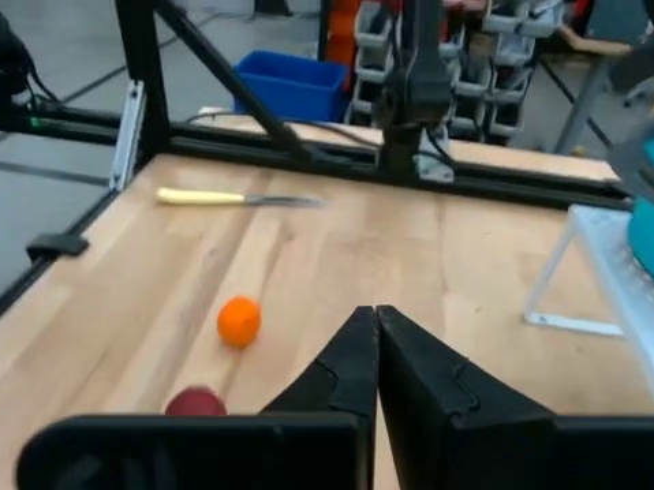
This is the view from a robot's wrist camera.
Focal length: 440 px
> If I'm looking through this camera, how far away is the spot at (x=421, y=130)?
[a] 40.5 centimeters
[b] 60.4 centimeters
b
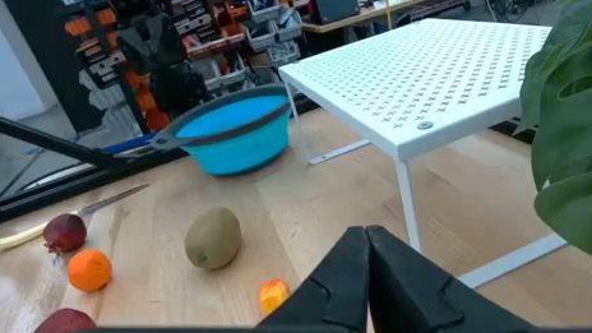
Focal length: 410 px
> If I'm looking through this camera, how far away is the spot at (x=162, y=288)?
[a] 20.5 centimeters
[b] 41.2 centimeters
b
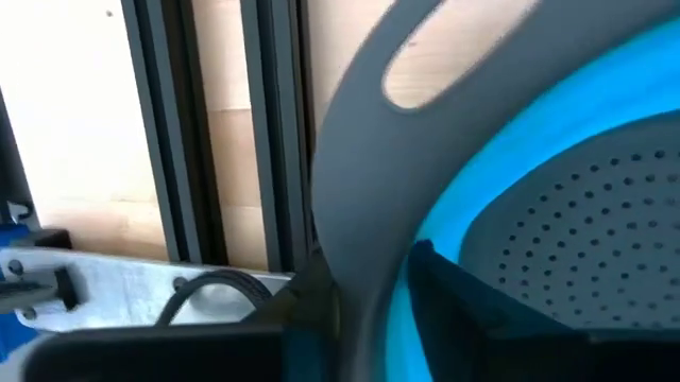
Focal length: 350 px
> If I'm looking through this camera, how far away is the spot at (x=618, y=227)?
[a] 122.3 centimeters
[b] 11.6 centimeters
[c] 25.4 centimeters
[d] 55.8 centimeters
b
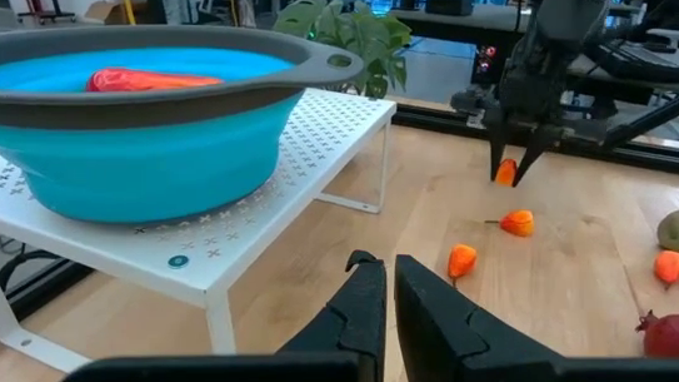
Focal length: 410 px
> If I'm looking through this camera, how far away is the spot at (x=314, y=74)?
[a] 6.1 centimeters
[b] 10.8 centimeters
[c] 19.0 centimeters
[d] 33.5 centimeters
c
